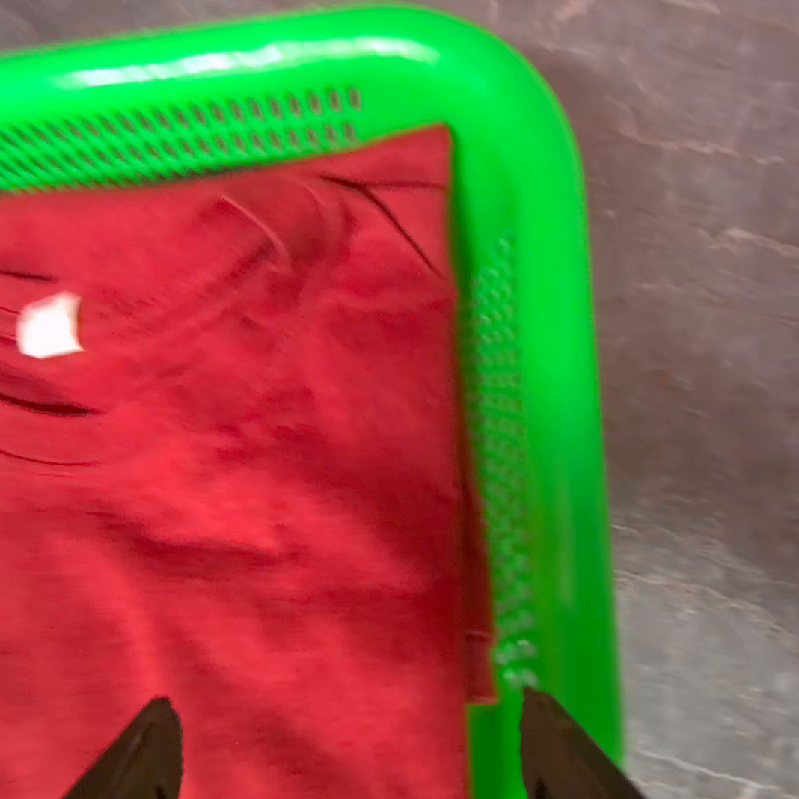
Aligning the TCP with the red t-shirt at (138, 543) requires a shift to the left.
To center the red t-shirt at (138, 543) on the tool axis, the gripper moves 0.080 metres to the left and 0.030 metres down.
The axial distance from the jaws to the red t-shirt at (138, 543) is 0.094 metres.
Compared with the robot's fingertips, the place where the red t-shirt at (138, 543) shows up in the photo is higher.
